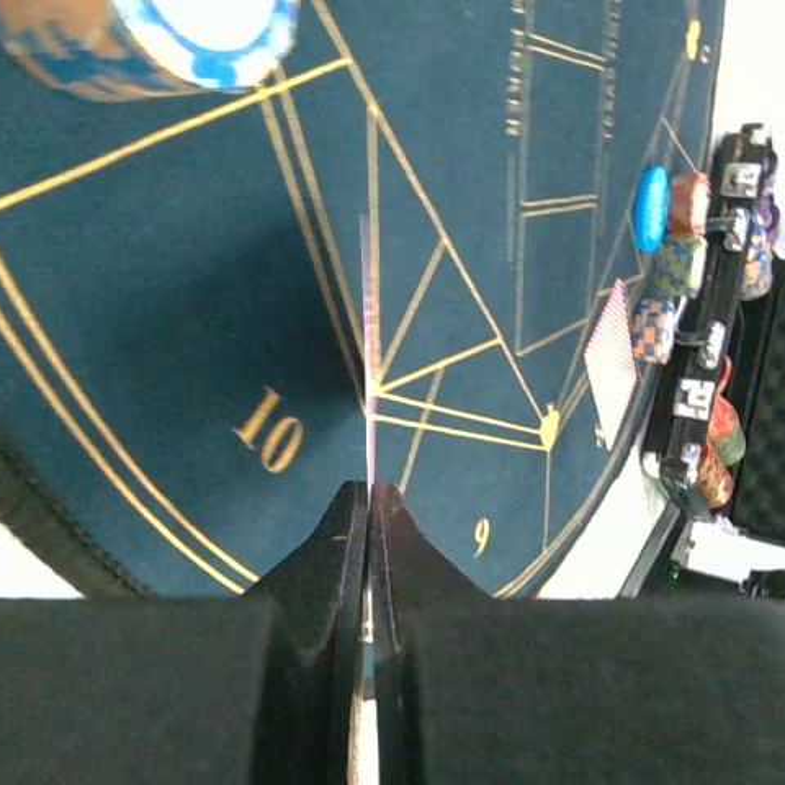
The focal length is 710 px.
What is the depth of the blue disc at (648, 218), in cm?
41.9
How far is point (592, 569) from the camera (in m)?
0.474
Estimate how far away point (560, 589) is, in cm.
42.2
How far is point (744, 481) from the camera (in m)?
0.686
